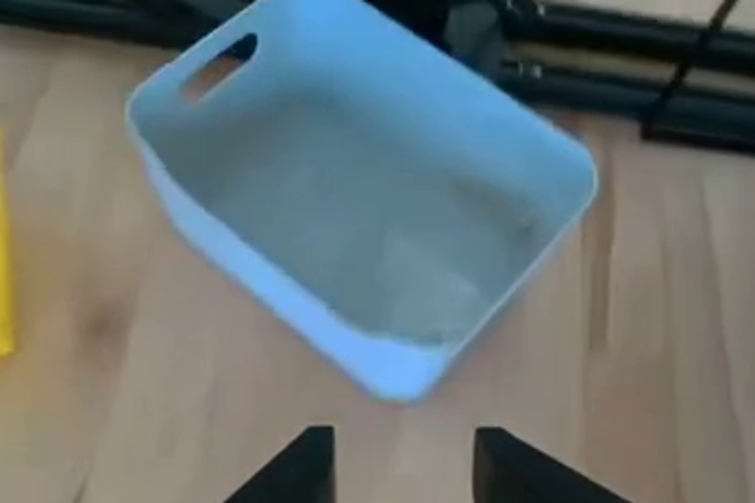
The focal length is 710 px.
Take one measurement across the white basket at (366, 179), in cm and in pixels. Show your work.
Physical size ~ 21.1 cm
Opposite edges: (201, 42), (510, 297)
Size in the image = sqrt((510 - 201)**2 + (297 - 42)**2) = 401 px
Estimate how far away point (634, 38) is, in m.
0.464
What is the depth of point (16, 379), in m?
0.356
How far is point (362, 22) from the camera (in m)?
0.380
